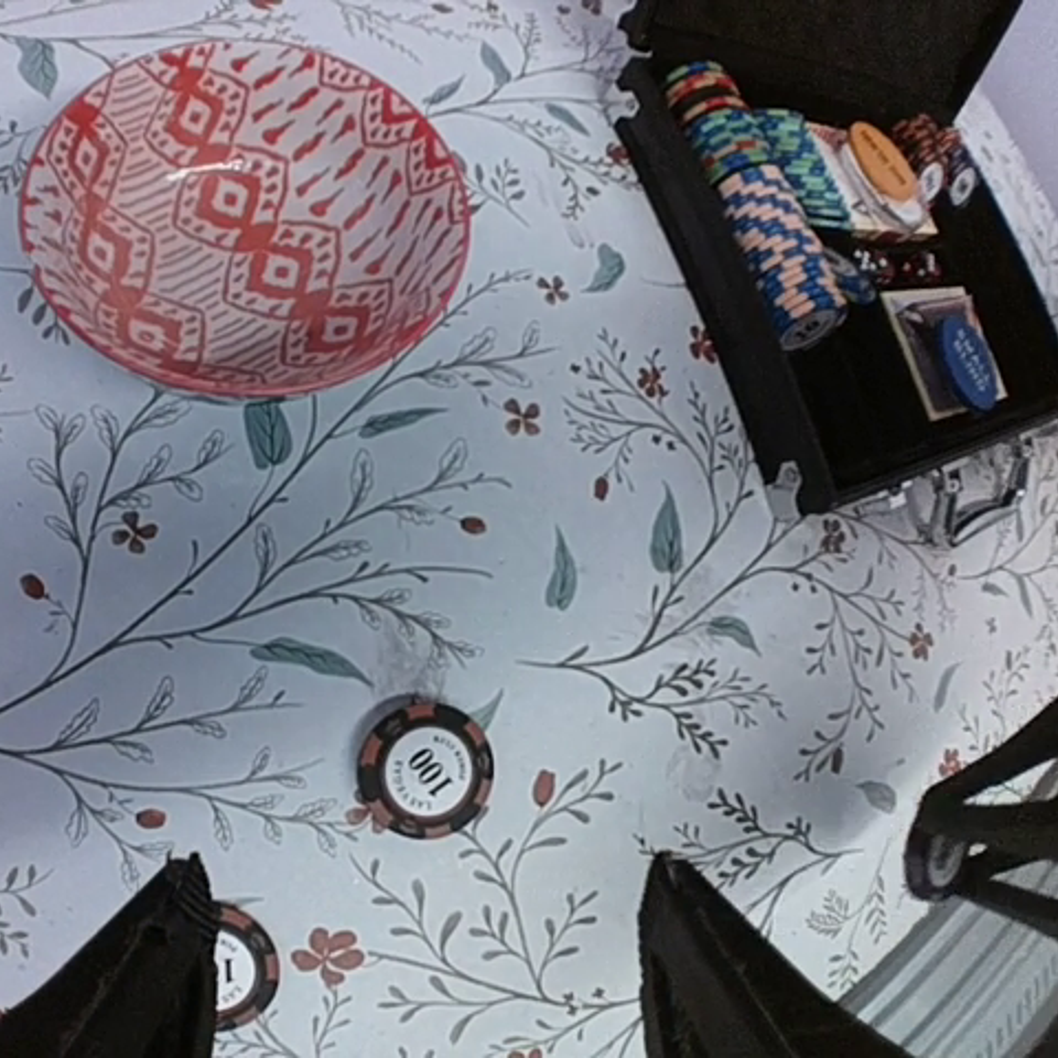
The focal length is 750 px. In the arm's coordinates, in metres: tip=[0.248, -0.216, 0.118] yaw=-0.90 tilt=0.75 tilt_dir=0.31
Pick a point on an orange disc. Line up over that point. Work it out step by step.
Orange disc: at (884, 166)
Spot straight below the gripper: (300, 799)
Gap right in the image ≈ 0.267 m
Gap up in the image ≈ 0.276 m
Image right, in the arm's axes = (cos(yaw), sin(yaw)) = (cos(-0.90), sin(-0.90)) = (0.622, -0.783)
Image up, in the arm's axes = (-sin(yaw), cos(yaw)) = (0.783, 0.622)
Move = gap right × image right + gap up × image up = 0.267 × (0.622, -0.783) + 0.276 × (0.783, 0.622) = (0.382, -0.037) m
Target = tip + move = (0.248, -0.216) + (0.382, -0.037) = (0.630, -0.253) m
Length of the move = √(0.382² + (-0.037)²) = 0.384 m
Already lined up (within 0.02 m)? 0.384 ≥ 0.02, so no
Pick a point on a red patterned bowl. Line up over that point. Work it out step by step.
Red patterned bowl: at (247, 219)
Spot straight below the gripper: (300, 799)
Gap right in the image ≈ -0.027 m
Gap up in the image ≈ 0.173 m
Image right, in the arm's axes = (cos(yaw), sin(yaw)) = (cos(-0.90), sin(-0.90)) = (0.622, -0.783)
Image up, in the arm's axes = (-sin(yaw), cos(yaw)) = (0.783, 0.622)
Move = gap right × image right + gap up × image up = -0.027 × (0.622, -0.783) + 0.173 × (0.783, 0.622) = (0.119, 0.129) m
Target = tip + move = (0.248, -0.216) + (0.119, 0.129) = (0.367, -0.087) m
Length of the move = √(0.119² + 0.129²) = 0.176 m
Already lined up (within 0.02 m)? 0.176 ≥ 0.02, so no
